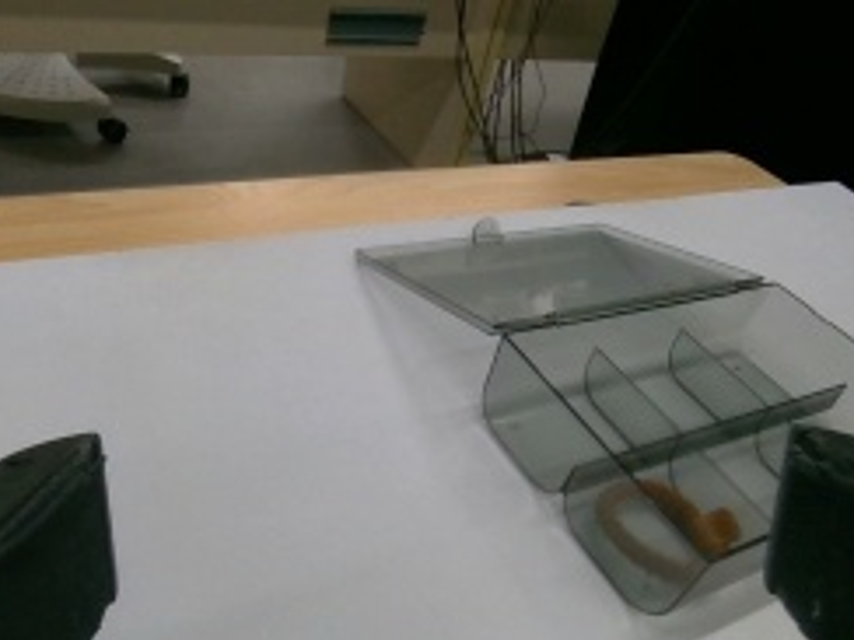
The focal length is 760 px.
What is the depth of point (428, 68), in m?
1.872
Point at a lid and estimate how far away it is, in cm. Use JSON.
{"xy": [537, 278], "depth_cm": 41.1}
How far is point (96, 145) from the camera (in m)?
1.765
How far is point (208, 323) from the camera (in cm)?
35.5
